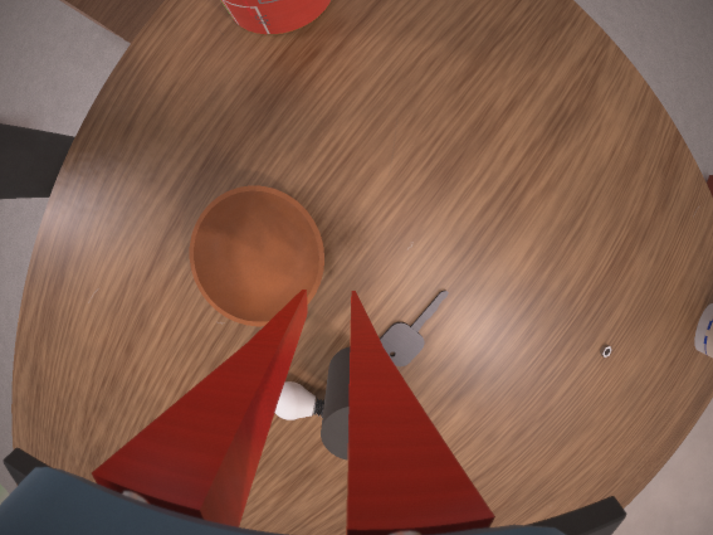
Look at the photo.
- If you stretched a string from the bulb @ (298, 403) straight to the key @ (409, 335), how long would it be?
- 8.5 cm
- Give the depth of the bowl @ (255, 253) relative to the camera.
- 19.9 cm
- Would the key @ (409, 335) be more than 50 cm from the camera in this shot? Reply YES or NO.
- NO
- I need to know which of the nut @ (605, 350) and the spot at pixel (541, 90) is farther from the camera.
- the nut @ (605, 350)
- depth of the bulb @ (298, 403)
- 19.8 cm
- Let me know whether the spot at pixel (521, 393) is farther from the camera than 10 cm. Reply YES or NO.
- YES
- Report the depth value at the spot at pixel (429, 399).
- 22.5 cm
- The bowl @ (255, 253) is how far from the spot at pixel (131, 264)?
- 10.2 cm
